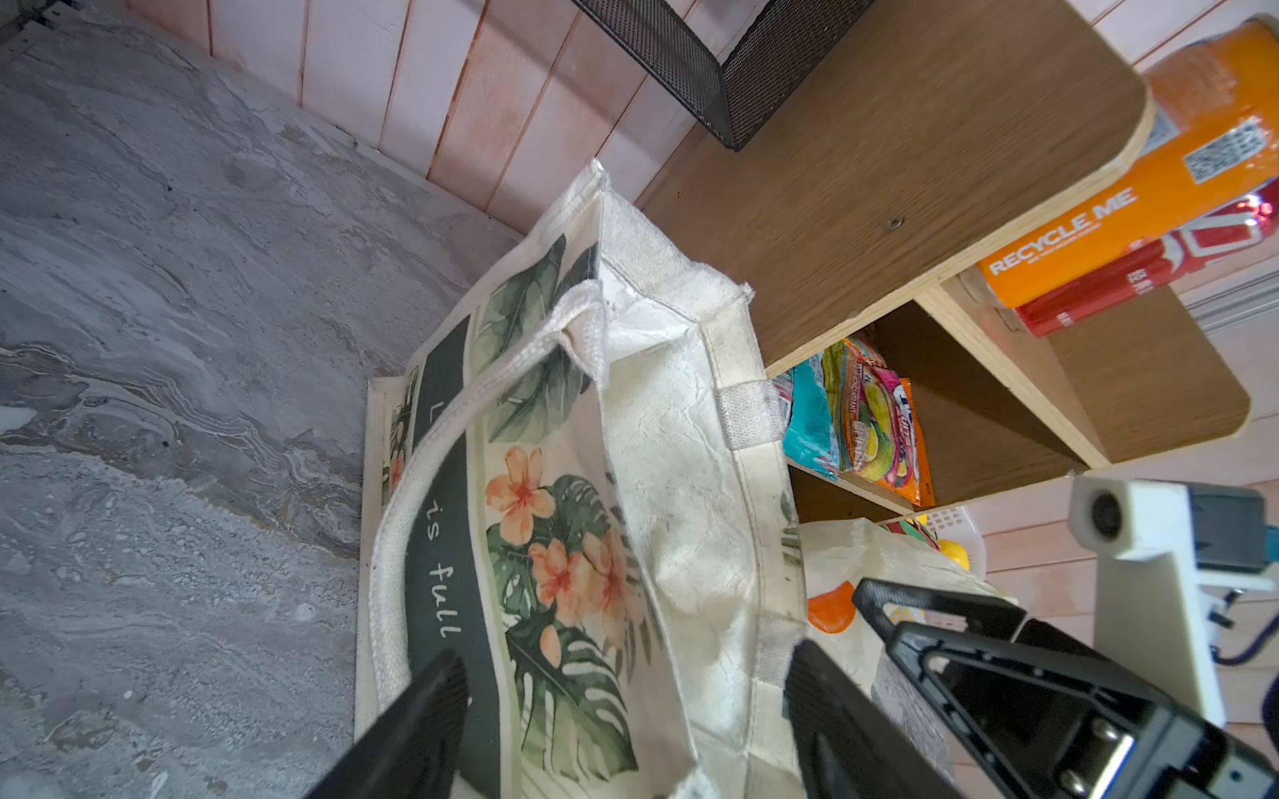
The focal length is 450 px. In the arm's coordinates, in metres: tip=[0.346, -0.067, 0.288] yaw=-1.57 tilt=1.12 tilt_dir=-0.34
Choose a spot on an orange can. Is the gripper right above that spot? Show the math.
Orange can: at (1141, 200)
Where the gripper would land: (376, 694)
Offset right in the picture ≈ 0.188 m
Offset up in the picture ≈ 0.164 m
Picture right, in the arm's axes = (cos(yaw), sin(yaw)) = (cos(-1.57), sin(-1.57)) = (0.001, -1.000)
Picture up, in the arm's axes = (-sin(yaw), cos(yaw)) = (1.000, 0.001)
Move = offset right × picture right + offset up × picture up = 0.188 × (0.001, -1.000) + 0.164 × (1.000, 0.001) = (0.164, -0.188) m
Goal = tip + move = (0.346, -0.067) + (0.164, -0.188) = (0.510, -0.255) m
Distance to move = √(0.164² + (-0.188)²) = 0.249 m
Lined up (within 0.02 m)? 0.249 ≥ 0.02, so no
